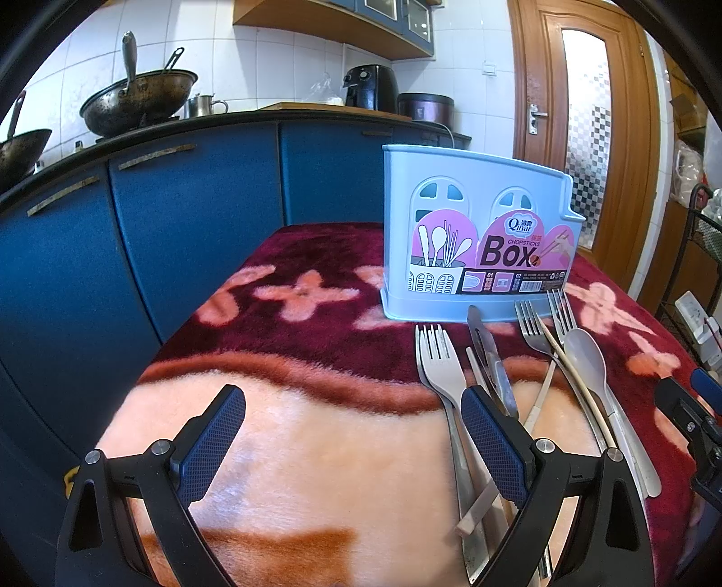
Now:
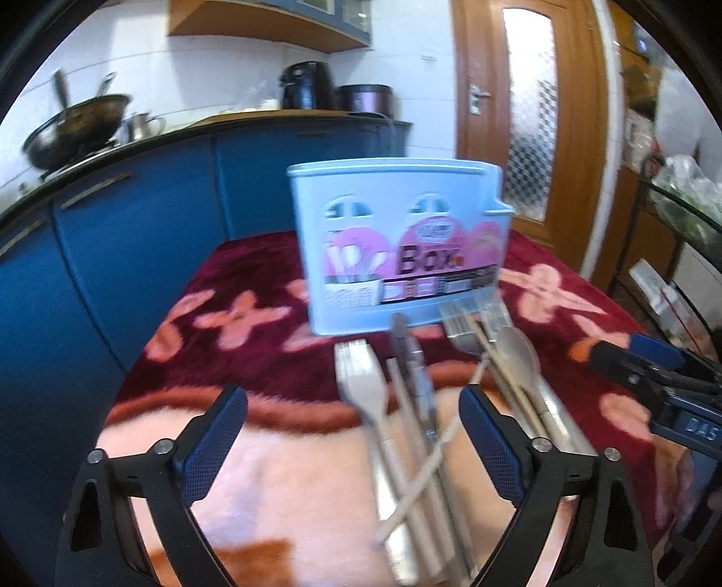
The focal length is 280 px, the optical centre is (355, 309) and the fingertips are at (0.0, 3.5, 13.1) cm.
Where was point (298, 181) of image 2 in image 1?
[392, 156]
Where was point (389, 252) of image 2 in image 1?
[475, 240]
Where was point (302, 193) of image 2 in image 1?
[397, 168]
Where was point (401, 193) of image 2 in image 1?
[492, 182]
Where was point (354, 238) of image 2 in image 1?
[444, 220]
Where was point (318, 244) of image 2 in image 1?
[408, 222]
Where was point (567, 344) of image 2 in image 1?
[625, 356]
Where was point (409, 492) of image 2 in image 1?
[490, 485]
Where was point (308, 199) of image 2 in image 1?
[402, 175]
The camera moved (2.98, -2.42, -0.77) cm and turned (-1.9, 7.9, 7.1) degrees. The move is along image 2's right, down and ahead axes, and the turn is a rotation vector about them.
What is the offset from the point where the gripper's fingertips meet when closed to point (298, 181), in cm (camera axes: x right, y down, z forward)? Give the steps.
In image 1: (392, 156)
Lens distortion: too large to triangulate
Estimated depth ≈ 17.4 cm
Right of the camera ≈ -3.9 cm
Down from the camera ≈ -8.7 cm
Offset = (right, down, depth) − fingertips = (-3.9, -8.7, 17.4) − (0.0, 3.5, 13.1) = (-3.9, -12.2, 4.3) cm
Between the fingers? no
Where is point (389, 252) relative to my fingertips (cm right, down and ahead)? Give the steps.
In image 1: (475, 240)
Lens distortion: too large to triangulate
Estimated depth ≈ 20.6 cm
Right of the camera = (x − centre x) × depth ÷ focal length = (389 − 355) × 20.6 ÷ 280 = 2.5 cm
Down from the camera = (y − centre y) × depth ÷ focal length = (252 − 309) × 20.6 ÷ 280 = -4.2 cm
Offset = (right, down, depth) − fingertips = (2.5, -4.2, 20.6) − (0.0, 3.5, 13.1) = (2.5, -7.7, 7.5) cm
Between the fingers? no
